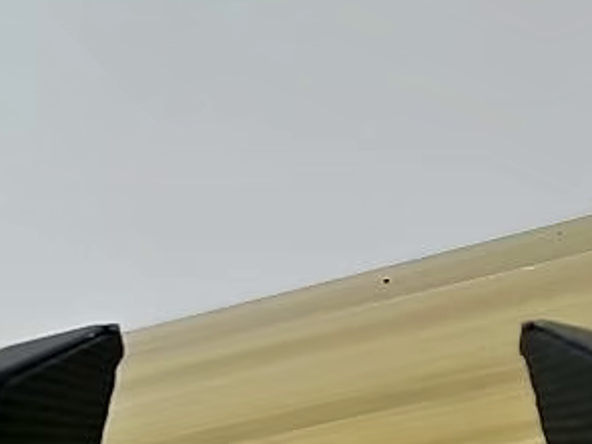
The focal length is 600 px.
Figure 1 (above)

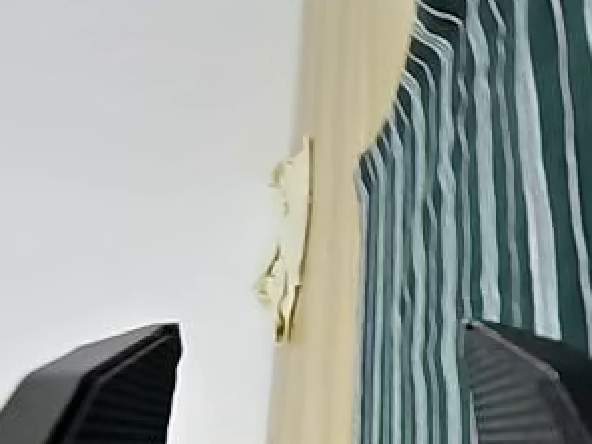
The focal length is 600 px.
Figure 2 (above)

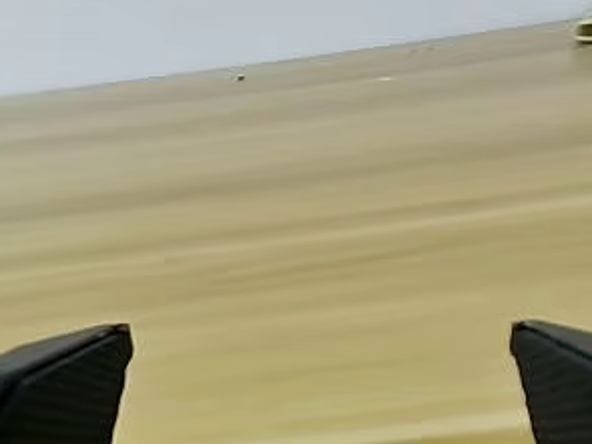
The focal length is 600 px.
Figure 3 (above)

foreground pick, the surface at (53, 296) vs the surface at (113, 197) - the surface at (53, 296)
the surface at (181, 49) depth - 24.3 inches
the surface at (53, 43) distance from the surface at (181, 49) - 4.9 inches
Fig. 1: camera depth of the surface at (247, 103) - 22.0 inches
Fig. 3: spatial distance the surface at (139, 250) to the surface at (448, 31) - 17.8 inches
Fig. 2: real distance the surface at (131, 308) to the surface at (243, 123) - 10.6 inches
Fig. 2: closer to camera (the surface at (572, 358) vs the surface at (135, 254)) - the surface at (572, 358)
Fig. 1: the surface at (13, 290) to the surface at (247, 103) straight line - 11.9 inches
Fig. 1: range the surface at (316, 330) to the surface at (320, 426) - 6.5 inches
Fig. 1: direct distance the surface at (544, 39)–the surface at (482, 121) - 3.3 inches
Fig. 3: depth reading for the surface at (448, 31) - 24.2 inches
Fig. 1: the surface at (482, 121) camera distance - 21.7 inches
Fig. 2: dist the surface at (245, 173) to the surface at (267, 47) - 7.2 inches
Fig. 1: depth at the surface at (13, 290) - 24.1 inches
